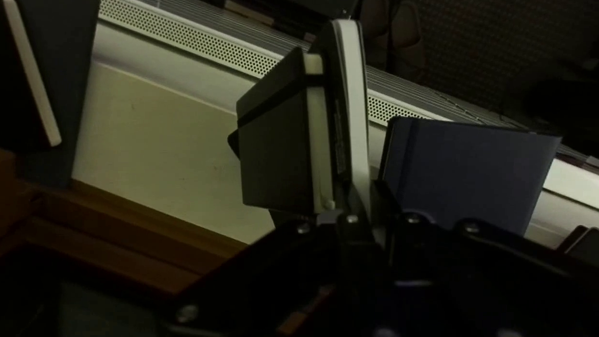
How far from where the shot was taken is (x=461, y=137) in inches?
11.89

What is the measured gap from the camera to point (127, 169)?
15.33 inches

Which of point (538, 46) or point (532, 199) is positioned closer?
point (532, 199)

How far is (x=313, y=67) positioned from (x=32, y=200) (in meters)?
0.379

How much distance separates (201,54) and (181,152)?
8.04 inches

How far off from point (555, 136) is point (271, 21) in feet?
3.747

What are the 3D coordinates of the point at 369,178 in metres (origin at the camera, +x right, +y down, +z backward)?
(0.032, 0.005, -0.160)

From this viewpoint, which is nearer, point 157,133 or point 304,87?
point 304,87

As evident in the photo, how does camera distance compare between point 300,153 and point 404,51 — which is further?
point 404,51

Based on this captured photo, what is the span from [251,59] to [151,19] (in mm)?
151

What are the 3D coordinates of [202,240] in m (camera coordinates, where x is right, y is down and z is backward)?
(-0.110, 0.082, -0.402)

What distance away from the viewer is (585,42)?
123.7 centimetres

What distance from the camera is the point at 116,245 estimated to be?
40.4 cm

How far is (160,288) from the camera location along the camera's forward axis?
1.268ft

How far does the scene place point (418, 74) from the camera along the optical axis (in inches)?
50.91

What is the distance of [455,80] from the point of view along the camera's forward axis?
51.97 inches

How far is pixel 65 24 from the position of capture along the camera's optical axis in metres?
0.330
